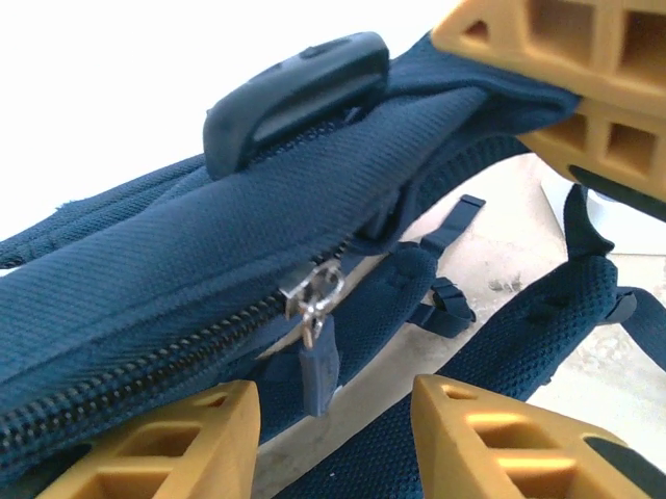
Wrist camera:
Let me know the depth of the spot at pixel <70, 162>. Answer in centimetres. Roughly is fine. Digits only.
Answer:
47
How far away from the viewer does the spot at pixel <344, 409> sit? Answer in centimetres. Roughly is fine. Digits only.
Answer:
30
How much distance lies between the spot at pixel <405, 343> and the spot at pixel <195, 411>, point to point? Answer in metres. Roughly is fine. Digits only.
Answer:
0.27
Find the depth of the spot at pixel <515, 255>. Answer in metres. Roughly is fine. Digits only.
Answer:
0.40
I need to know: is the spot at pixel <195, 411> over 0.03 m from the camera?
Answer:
Yes
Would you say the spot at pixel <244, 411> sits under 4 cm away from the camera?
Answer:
No
